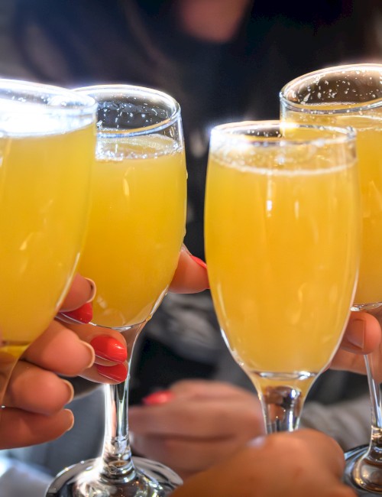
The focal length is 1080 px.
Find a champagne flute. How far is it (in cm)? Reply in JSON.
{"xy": [283, 252], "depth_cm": 36.9}
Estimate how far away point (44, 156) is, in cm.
35.5
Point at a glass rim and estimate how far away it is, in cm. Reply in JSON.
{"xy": [283, 140], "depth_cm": 36.7}
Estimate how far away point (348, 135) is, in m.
0.378
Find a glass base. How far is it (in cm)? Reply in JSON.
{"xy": [108, 488], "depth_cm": 44.6}
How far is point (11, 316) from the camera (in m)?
0.362
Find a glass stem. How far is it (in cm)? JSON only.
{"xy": [118, 422], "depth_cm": 45.5}
